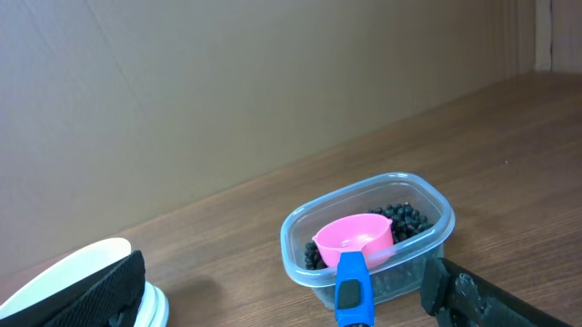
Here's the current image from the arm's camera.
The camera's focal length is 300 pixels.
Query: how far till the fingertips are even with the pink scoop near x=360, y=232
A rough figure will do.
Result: about 17 cm
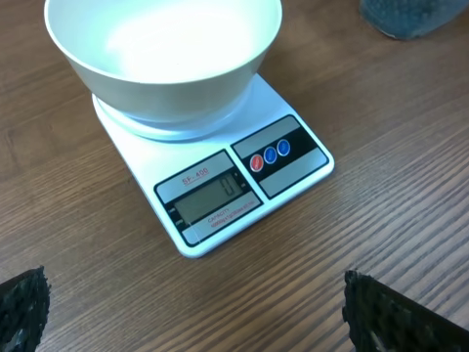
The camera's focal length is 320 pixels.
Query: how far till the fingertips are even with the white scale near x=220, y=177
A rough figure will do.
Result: about 16 cm
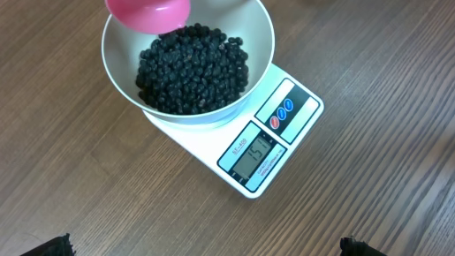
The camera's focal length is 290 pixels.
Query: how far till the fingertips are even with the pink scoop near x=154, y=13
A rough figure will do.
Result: about 23 cm
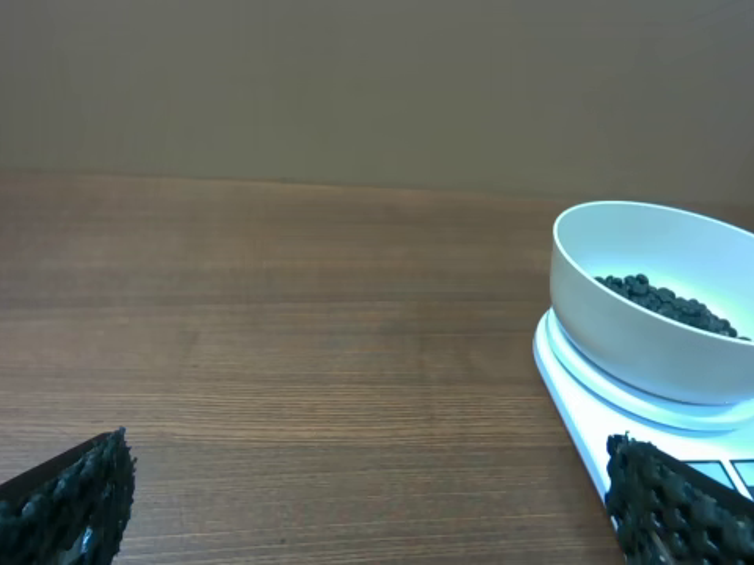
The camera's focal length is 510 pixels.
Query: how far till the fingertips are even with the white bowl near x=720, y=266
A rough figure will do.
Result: about 27 cm
